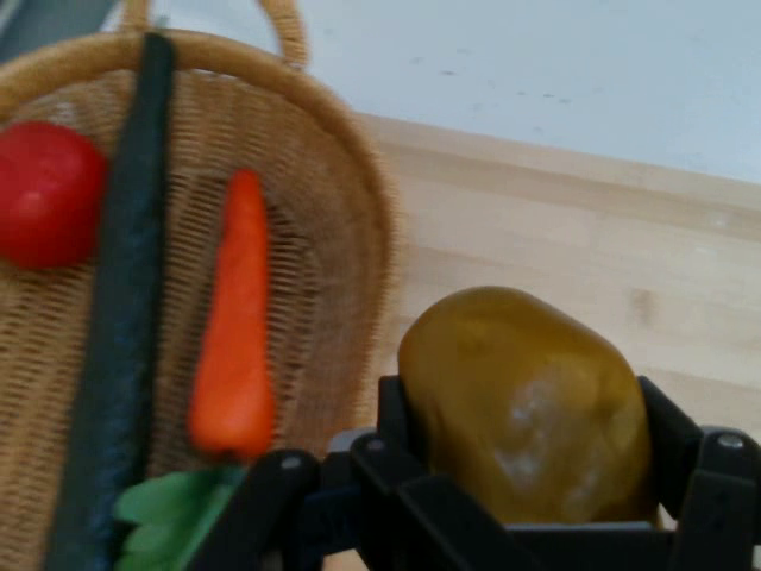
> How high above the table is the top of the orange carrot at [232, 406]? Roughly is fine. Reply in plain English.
Its top is 5 centimetres up.
